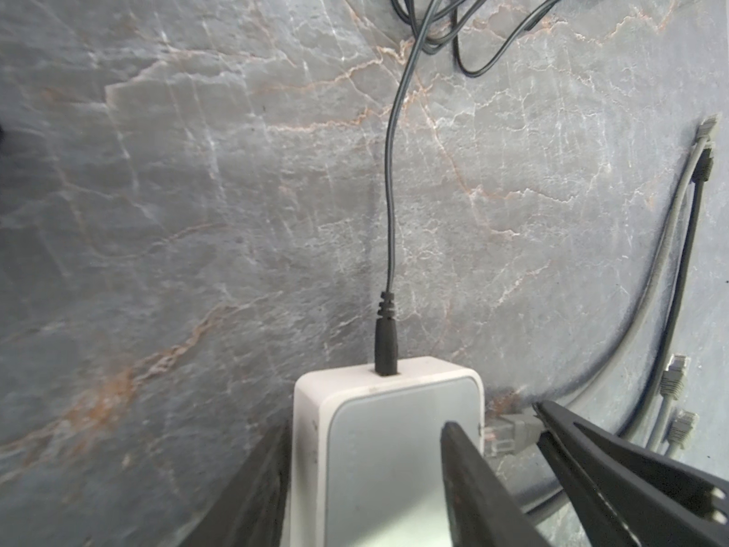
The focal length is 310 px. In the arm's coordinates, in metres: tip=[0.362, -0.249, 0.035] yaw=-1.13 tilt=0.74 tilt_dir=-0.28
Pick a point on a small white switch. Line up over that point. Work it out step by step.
Small white switch: at (388, 450)
Spot straight below the gripper: (355, 447)
Gap right in the picture ≈ 0.008 m
Gap up in the picture ≈ -0.002 m
Picture right, in the arm's axes = (cos(yaw), sin(yaw)) = (cos(-1.13), sin(-1.13)) = (0.427, -0.904)
Picture up, in the arm's axes = (-sin(yaw), cos(yaw)) = (0.904, 0.427)
Move = gap right × picture right + gap up × picture up = 0.008 × (0.427, -0.904) + (-0.002) × (0.904, 0.427) = (0.002, -0.008) m
Goal = tip + move = (0.362, -0.249) + (0.002, -0.008) = (0.364, -0.257) m
Distance to move = √(0.002² + (-0.008)²) = 0.008 m
Lined up to begin with (within 0.02 m)? 0.008 < 0.02, so yes
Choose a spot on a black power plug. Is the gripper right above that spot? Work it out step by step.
Black power plug: at (387, 345)
Spot straight below the gripper: (355, 447)
Gap right in the picture ≈ 0.015 m
Gap up in the picture ≈ 0.026 m
Picture right, in the arm's axes = (cos(yaw), sin(yaw)) = (cos(-1.13), sin(-1.13)) = (0.427, -0.904)
Picture up, in the arm's axes = (-sin(yaw), cos(yaw)) = (0.904, 0.427)
Move = gap right × picture right + gap up × picture up = 0.015 × (0.427, -0.904) + 0.026 × (0.904, 0.427) = (0.030, -0.002) m
Goal = tip + move = (0.362, -0.249) + (0.030, -0.002) = (0.392, -0.251) m
Distance to move = √(0.030² + (-0.002)²) = 0.030 m
Lined up (within 0.02 m)? 0.030 ≥ 0.02, so no
